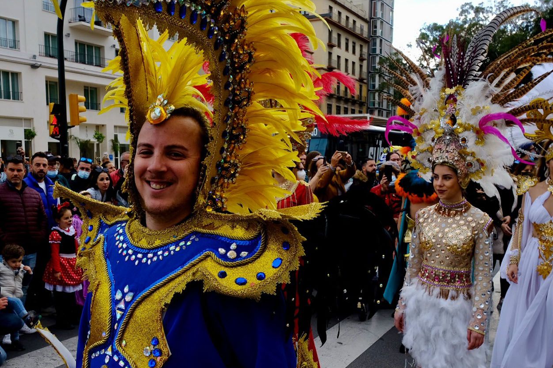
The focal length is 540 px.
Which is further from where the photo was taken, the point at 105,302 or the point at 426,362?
the point at 426,362

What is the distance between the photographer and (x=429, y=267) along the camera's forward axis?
4003 mm

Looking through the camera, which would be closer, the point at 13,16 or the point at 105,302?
the point at 105,302

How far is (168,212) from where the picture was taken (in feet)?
5.92

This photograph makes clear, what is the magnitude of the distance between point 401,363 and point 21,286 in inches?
181

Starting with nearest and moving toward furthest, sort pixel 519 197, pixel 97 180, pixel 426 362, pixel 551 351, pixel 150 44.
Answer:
pixel 150 44 < pixel 426 362 < pixel 551 351 < pixel 519 197 < pixel 97 180

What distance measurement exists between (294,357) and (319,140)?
2157cm

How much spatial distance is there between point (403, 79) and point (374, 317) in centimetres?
375

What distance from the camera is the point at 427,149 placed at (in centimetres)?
431

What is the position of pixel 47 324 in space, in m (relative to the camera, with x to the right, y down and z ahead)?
(-3.09, 1.89, 7.12)

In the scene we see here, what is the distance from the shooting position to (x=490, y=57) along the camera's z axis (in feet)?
89.8

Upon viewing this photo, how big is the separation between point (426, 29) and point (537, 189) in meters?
46.6

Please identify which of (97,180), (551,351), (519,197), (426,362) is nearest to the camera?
(426,362)

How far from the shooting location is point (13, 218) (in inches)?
278

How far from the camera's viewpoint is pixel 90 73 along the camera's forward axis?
112 feet

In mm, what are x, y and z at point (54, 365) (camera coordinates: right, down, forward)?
(-2382, 1946, 5618)

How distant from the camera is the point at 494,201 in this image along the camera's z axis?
17.7 ft

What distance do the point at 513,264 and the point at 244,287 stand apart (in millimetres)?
4405

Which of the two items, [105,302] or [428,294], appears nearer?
[105,302]

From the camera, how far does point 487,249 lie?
3.84 metres

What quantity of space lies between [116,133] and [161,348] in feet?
120

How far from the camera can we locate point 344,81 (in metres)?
3.31

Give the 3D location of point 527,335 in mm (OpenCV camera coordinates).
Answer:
(2302, 1399, 5039)
